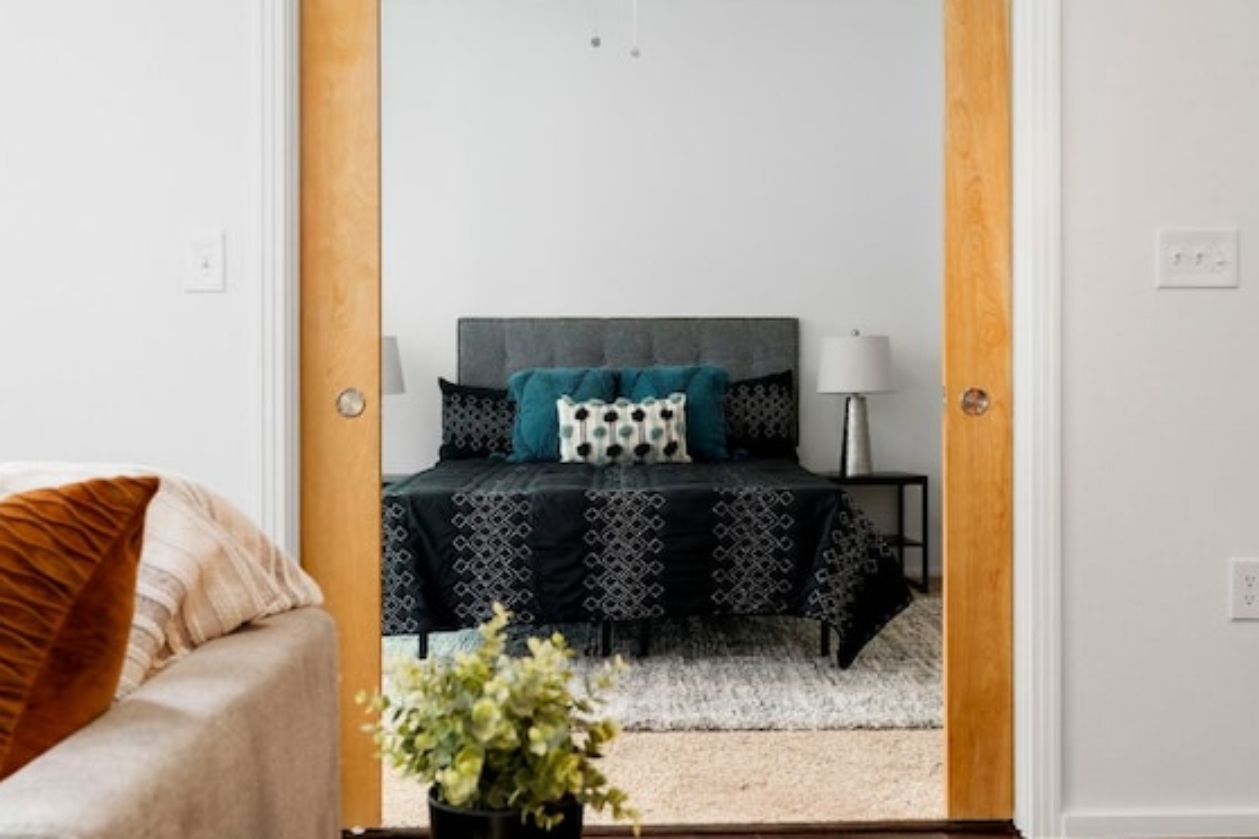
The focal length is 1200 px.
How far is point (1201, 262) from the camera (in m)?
2.416
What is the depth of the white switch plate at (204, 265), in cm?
237.1
